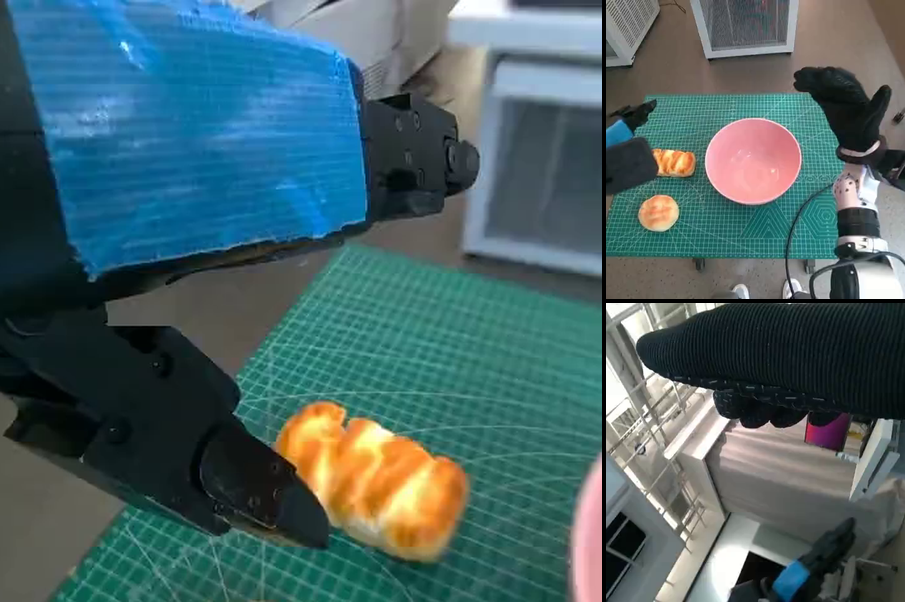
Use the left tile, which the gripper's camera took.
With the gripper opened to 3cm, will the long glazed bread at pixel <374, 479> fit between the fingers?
No.
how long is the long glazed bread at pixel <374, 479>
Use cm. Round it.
11
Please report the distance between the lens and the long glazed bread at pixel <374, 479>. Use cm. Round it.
27
